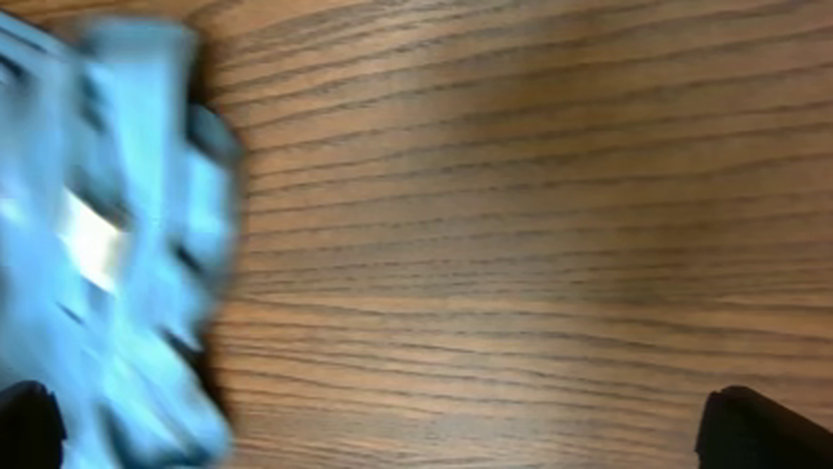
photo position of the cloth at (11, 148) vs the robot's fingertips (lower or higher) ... higher
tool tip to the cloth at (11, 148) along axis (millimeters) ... 190
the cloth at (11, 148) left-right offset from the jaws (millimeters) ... left by 154
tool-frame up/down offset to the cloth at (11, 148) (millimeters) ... down by 39
